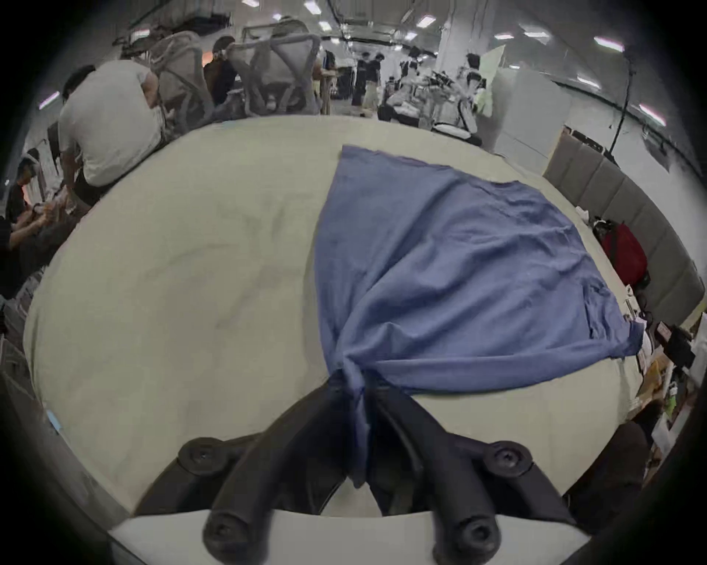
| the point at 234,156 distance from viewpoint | 37 centimetres |
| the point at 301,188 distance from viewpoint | 28 centimetres |
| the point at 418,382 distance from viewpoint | 14 centimetres |
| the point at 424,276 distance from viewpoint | 20 centimetres |
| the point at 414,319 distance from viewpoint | 17 centimetres |
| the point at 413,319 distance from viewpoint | 17 centimetres |
